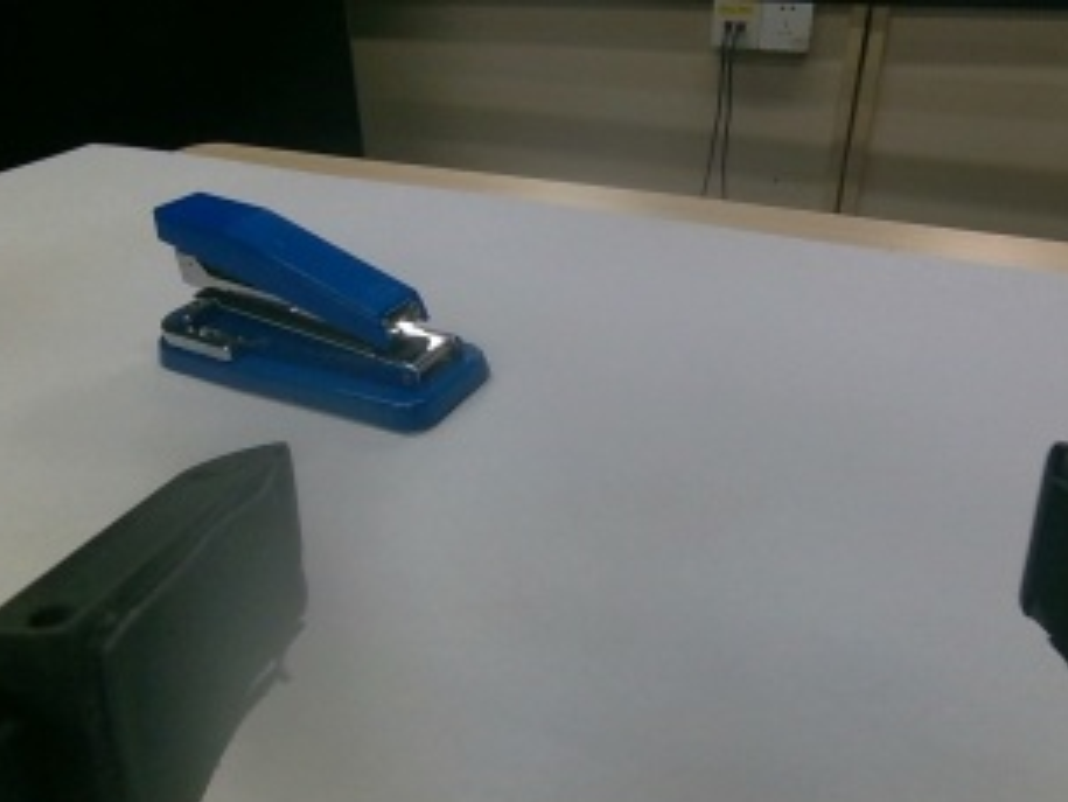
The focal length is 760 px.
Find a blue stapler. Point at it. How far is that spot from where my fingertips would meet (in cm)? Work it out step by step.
Where the fingertips would meet: at (650, 463), depth: about 11.2 cm
Blue stapler: at (299, 327), depth: about 27.9 cm
Ahead = object depth - fingertip depth = 27.9 - 11.2 = 16.7 cm
Right of the fingertips: about -11.6 cm
Down from the fingertips: about -4.0 cm
Straight-line distance = sqrt(ahead^2 + right^2 + down^2) = sqrt(16.7^2 + (-11.6)^2 + (-4.0)^2) = 20.7 cm
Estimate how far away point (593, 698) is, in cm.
17.4
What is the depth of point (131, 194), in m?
0.484
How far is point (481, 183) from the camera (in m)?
0.556
